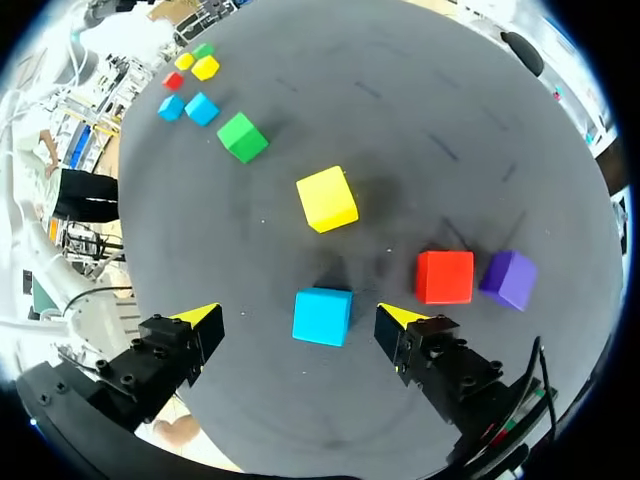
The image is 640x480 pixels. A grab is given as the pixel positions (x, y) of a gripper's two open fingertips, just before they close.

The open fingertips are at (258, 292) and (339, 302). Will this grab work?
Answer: No

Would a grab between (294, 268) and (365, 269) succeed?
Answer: No

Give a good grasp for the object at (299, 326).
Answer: [[290, 306], [366, 313]]

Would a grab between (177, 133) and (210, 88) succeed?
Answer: No

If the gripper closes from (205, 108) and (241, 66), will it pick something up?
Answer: No

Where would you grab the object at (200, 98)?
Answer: [[191, 127], [220, 98]]

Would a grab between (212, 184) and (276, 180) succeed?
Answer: No

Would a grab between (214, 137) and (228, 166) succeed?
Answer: No

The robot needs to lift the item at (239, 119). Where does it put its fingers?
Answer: [[227, 160], [268, 124]]

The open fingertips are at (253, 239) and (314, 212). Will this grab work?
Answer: No

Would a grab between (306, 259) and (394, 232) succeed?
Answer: No

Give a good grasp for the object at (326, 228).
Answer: [[298, 218], [367, 192]]

